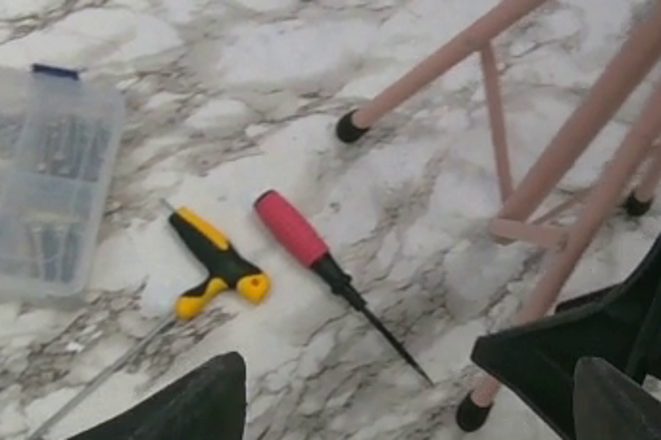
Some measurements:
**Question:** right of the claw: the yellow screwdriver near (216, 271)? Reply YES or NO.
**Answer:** NO

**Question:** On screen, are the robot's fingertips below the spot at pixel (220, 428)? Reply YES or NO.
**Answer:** NO

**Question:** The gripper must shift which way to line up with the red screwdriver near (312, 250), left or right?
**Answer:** left

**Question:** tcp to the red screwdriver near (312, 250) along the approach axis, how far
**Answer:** about 24.0 centimeters

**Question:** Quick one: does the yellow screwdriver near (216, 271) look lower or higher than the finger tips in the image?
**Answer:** higher

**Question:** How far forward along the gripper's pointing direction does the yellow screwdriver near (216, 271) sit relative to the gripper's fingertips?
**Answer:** about 21.7 centimeters

